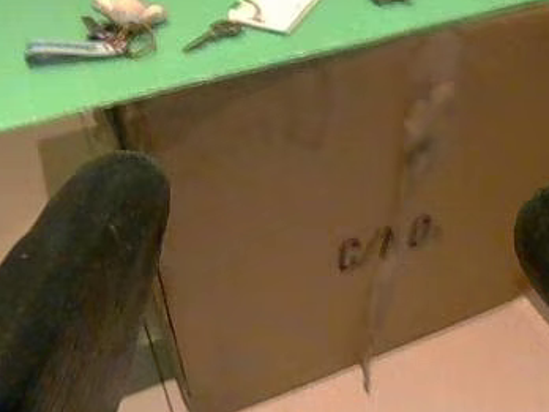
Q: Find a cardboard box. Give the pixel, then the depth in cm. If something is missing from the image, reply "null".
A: (335, 224), 65.4 cm
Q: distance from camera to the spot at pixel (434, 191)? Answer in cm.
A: Maybe 66.9 cm.
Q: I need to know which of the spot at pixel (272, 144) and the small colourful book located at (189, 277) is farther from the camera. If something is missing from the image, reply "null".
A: null
